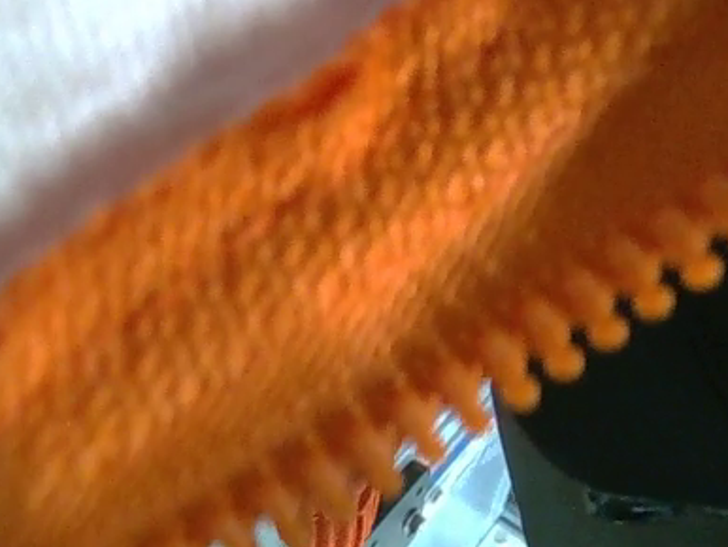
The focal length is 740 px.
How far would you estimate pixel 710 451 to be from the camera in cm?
8.0

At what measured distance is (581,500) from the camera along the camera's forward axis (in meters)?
0.105

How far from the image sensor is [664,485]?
3.20 inches

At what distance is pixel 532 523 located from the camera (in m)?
0.123

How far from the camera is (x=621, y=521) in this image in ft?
0.309
